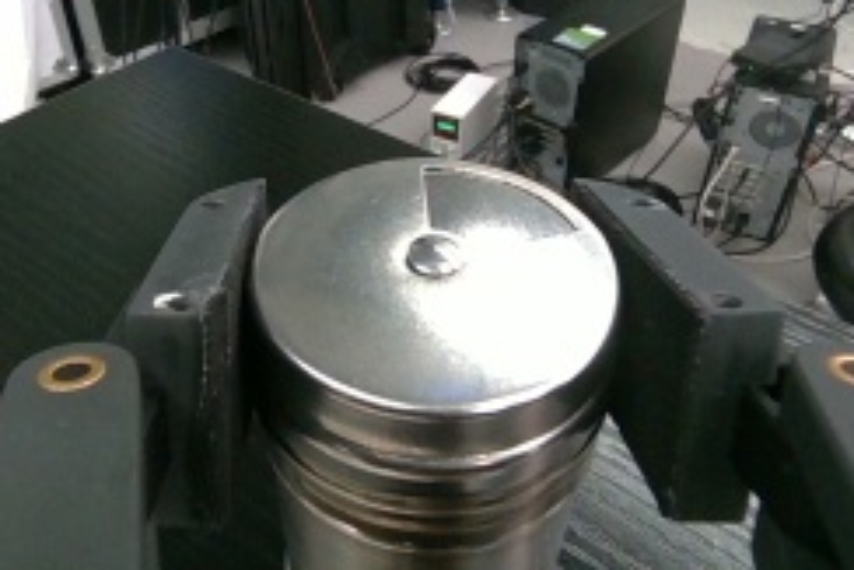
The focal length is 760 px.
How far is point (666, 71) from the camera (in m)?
1.74
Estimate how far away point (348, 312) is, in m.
0.08
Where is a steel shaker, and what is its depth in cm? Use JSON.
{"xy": [432, 358], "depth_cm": 7.1}
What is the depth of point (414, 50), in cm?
221.5
